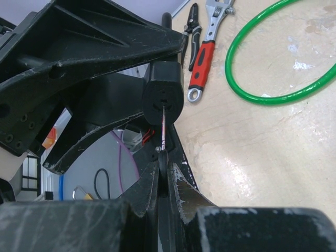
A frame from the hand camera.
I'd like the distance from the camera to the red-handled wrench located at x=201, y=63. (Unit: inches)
Approx. 18.4 inches

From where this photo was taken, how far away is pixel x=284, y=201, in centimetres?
Approx. 32.0 centimetres

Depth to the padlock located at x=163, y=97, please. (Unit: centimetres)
Approx. 15.4 centimetres

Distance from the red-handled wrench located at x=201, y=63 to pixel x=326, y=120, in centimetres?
Approx. 24.6 centimetres

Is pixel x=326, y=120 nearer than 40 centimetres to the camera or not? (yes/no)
Yes

